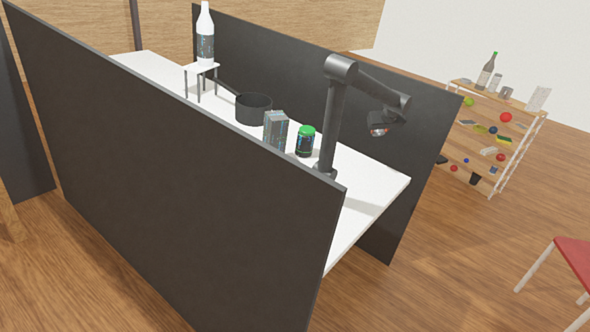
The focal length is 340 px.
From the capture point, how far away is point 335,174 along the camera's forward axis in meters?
1.135

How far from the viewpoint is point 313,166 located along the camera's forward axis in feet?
3.702

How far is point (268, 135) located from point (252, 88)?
110.8 cm

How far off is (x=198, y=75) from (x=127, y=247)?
96.4cm

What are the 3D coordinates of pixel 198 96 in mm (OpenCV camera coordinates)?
(-464, -334, 1632)

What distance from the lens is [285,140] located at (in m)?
1.247

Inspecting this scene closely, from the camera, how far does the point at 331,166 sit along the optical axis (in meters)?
1.103

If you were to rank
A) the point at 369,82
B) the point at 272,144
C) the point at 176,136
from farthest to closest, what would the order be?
the point at 272,144
the point at 176,136
the point at 369,82

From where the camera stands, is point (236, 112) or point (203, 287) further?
point (236, 112)

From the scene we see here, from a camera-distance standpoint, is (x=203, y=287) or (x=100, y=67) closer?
(x=100, y=67)

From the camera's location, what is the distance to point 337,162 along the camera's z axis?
138.7 centimetres

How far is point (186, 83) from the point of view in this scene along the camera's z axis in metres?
1.631

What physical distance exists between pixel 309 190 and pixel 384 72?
1083 mm

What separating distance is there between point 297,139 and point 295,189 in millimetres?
571

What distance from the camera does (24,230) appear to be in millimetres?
1863

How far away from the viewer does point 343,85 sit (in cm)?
91.9

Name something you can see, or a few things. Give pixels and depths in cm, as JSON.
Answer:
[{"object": "bottle", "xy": [205, 37], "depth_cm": 154.5}, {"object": "box", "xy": [276, 129], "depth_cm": 120.1}, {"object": "pot", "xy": [251, 101], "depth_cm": 163.3}, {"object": "jar", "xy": [305, 141], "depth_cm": 132.7}]

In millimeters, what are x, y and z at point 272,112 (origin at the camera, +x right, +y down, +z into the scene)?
(-82, -194, 1228)
